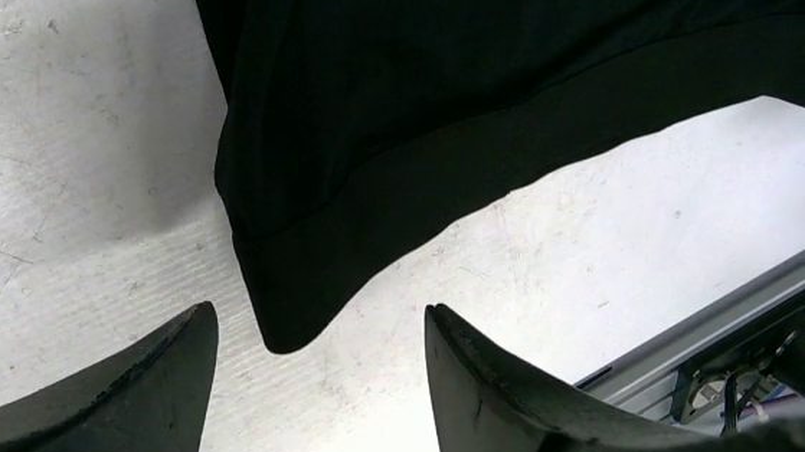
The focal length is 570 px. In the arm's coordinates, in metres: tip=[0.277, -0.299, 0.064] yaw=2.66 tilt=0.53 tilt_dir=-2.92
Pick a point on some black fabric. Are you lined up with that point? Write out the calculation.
Black fabric: at (441, 51)
Where the gripper would land: (275, 240)
Offset right in the image ≈ 0.057 m
Offset up in the image ≈ 0.052 m
Image right, in the arm's axes = (cos(yaw), sin(yaw)) = (cos(2.66), sin(2.66)) = (-0.886, 0.463)
Image up, in the arm's axes = (-sin(yaw), cos(yaw)) = (-0.463, -0.886)
Move = offset right · image right + offset up · image up = 0.057 · (-0.886, 0.463) + 0.052 · (-0.463, -0.886) = (-0.075, -0.020) m
Target = tip + move = (0.277, -0.299) + (-0.075, -0.020) = (0.202, -0.319) m
Length of the move = √((-0.075)² + (-0.020)²) = 0.078 m
Lined up (within 0.02 m)? 0.078 ≥ 0.02, so no
